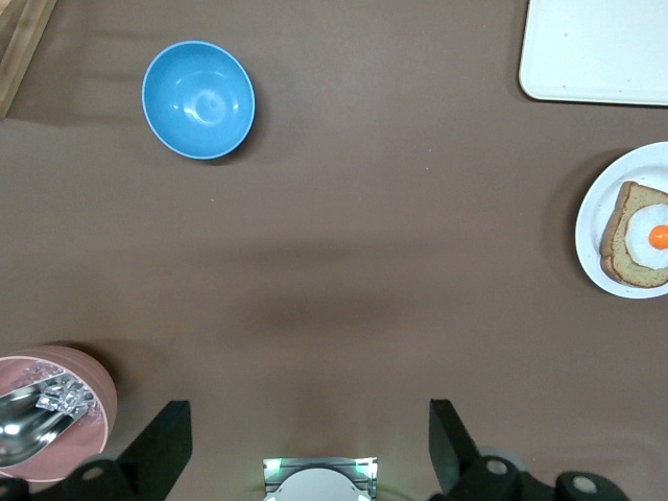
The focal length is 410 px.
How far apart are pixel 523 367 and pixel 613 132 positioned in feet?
1.23

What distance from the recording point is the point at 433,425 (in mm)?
142

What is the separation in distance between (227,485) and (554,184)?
0.72m

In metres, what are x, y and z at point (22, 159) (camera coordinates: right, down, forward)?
(-0.427, -0.130, 0.544)

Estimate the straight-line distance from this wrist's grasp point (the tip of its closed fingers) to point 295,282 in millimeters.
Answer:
439

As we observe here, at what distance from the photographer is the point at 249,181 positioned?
55.9 cm

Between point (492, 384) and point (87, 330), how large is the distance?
64.1cm

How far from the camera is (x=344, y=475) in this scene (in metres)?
0.69

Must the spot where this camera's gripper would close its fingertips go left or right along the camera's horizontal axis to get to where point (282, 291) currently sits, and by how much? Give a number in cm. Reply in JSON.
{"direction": "left", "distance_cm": 7.1}

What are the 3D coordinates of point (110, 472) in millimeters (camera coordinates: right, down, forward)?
(-59, 57, 104)

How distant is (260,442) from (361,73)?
0.59 metres

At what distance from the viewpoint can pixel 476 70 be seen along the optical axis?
1.742 ft

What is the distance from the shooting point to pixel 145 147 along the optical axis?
0.54m

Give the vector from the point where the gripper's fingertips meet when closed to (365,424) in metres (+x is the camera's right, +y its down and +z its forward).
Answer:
(0.058, 0.218, 0.503)

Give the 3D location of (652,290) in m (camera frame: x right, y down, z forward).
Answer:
(0.469, 0.053, 0.596)

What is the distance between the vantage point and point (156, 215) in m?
0.57

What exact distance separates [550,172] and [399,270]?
25.5 cm

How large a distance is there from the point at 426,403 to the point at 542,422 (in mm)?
204

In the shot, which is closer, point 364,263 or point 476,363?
point 364,263

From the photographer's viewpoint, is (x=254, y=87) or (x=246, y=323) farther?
(x=246, y=323)

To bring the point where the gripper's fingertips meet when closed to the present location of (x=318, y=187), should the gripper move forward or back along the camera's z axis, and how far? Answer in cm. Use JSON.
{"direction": "forward", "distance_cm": 40.0}

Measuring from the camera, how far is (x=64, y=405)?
59.0 centimetres

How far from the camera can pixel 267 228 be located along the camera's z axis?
0.58 metres

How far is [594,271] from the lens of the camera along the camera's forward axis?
0.59 m
